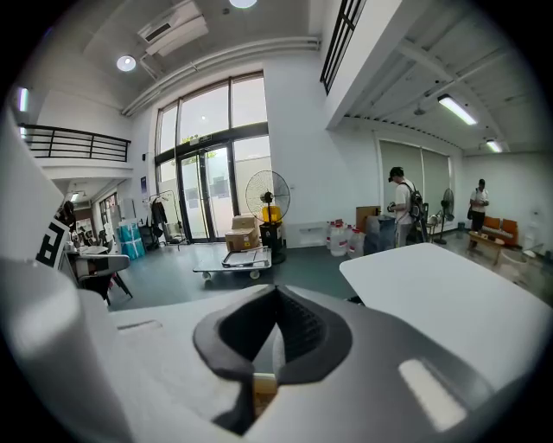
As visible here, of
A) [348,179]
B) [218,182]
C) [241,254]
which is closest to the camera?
[241,254]

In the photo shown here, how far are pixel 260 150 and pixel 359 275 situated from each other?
3.17m

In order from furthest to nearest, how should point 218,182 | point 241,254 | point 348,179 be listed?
point 218,182, point 348,179, point 241,254

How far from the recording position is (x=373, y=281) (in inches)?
15.05

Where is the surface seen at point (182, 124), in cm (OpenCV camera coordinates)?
(-273.8, -280.3, 279.4)

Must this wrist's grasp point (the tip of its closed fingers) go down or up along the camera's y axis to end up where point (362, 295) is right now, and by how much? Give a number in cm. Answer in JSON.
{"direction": "down", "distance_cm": 18.4}

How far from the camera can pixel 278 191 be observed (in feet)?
7.30

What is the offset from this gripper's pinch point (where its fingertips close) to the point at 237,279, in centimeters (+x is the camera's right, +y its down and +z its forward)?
(-54.8, 78.0, 159.2)

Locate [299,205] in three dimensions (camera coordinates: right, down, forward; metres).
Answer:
(0.471, -0.312, 2.690)

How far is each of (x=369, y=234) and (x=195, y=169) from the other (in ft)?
14.81

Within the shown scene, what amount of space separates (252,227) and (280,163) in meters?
1.46

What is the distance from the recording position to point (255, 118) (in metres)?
2.70

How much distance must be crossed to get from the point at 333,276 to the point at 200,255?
259.7cm

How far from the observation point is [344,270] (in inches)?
19.19

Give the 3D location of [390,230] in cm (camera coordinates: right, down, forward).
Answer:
(225.3, 20.0, 209.5)

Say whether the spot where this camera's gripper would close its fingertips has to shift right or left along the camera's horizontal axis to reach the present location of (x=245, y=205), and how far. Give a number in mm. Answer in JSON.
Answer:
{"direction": "left", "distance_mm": 751}

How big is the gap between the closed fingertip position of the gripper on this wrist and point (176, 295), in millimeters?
2017

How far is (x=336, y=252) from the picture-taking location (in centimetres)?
213.0

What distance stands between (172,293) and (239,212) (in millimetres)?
2220

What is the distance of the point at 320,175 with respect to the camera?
8.398 feet

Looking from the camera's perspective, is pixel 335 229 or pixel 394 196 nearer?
pixel 335 229

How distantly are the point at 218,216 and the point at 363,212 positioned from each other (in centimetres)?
352.4

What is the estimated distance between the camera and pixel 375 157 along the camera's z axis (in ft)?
7.88

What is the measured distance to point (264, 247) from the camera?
2.20 meters

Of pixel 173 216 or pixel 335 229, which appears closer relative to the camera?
pixel 335 229

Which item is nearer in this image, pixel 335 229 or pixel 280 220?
pixel 335 229

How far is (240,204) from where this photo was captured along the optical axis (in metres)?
3.13
